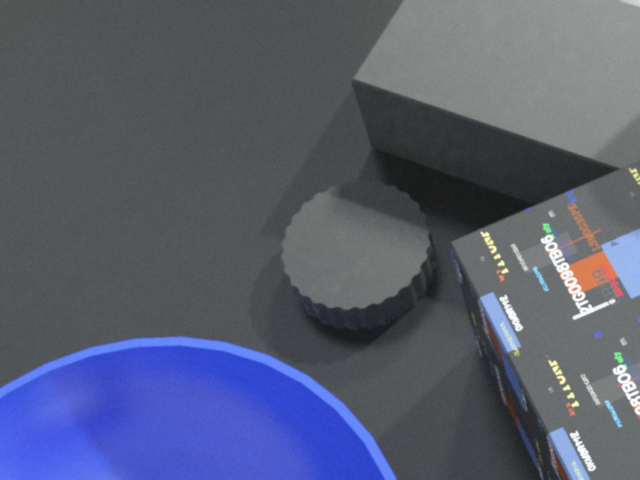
depth to the spot at pixel 402,5 ... 61 cm
depth of the cap located at 359,255 ... 59 cm
distance from camera to the spot at pixel 460,14 ... 60 cm
closer: the spot at pixel 248,417 or the spot at pixel 73,120 ... the spot at pixel 248,417
the spot at pixel 187,239 camera range ... 63 cm
the spot at pixel 554,283 observed depth ... 51 cm
distance between the spot at pixel 73,120 and the cap located at 359,255 ... 15 cm
